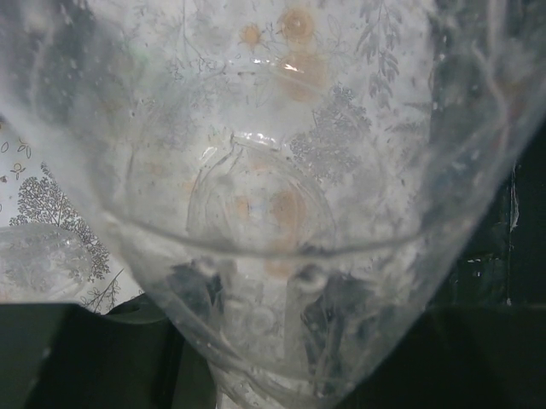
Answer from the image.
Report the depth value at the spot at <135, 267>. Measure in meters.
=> 0.257
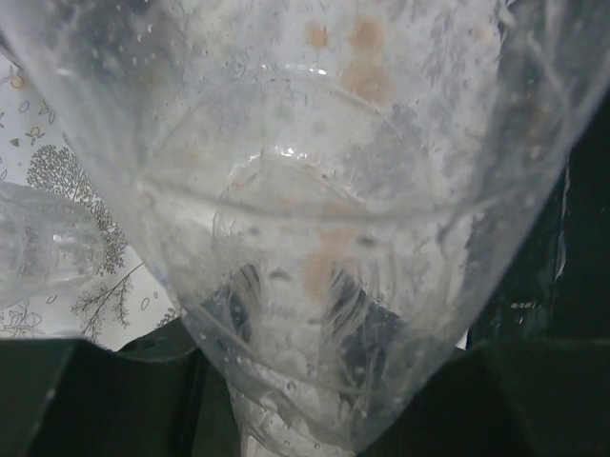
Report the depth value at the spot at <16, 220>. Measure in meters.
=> 0.245
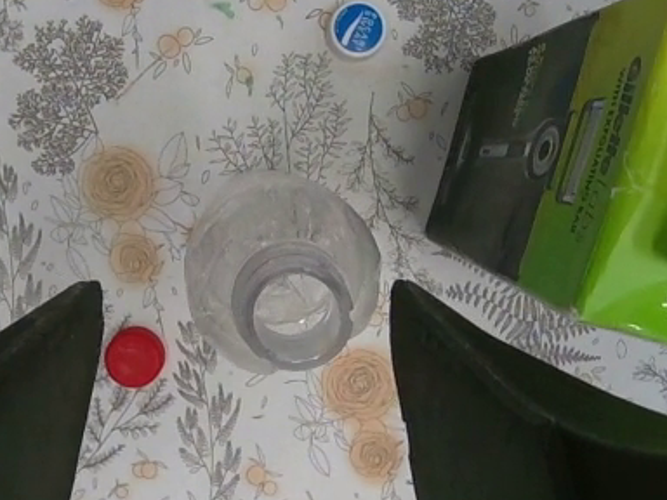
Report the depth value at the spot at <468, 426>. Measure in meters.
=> 0.099
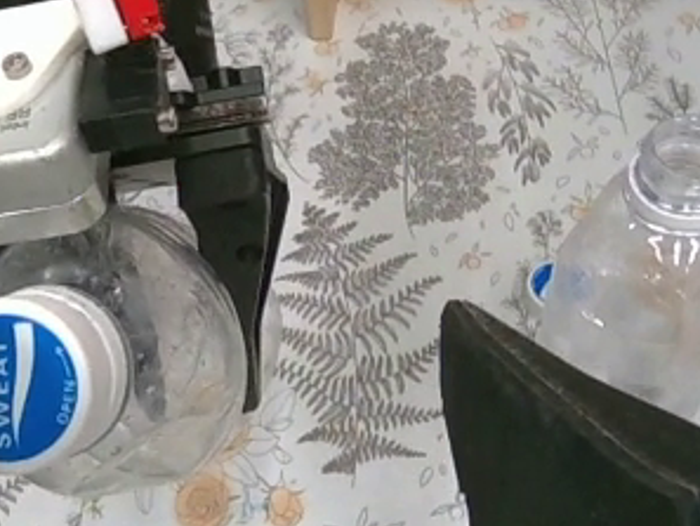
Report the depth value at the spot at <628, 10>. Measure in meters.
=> 0.585
